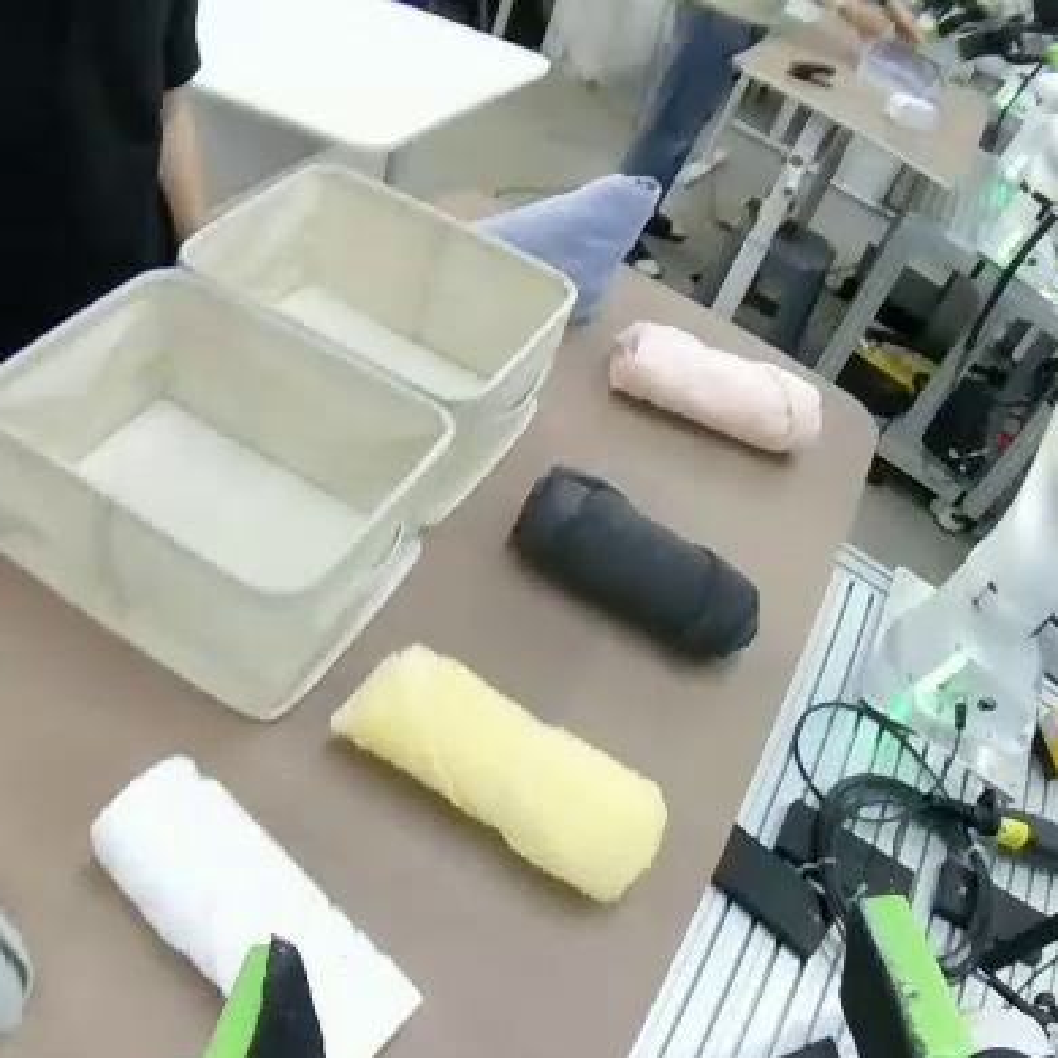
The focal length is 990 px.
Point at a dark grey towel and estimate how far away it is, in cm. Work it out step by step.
Location: (581, 535)
Opposite edges: (528, 497), (747, 641)
Span in the image = sqrt((747 - 528)**2 + (641 - 497)**2) = 262 px
True span ~ 20.7 cm
Depth = focal length * true span / span in the image = 990 * 20.7 / 262 = 78.2 cm
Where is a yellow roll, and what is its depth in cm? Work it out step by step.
Location: (576, 812)
Opposite edges: (364, 682), (653, 860)
Span in the image = sqrt((653 - 364)**2 + (860 - 682)**2) = 339 px
True span ~ 21.7 cm
Depth = focal length * true span / span in the image = 990 * 21.7 / 339 = 63.4 cm
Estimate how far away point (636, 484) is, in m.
0.892
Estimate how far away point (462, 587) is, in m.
0.774
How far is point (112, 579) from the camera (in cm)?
61.5
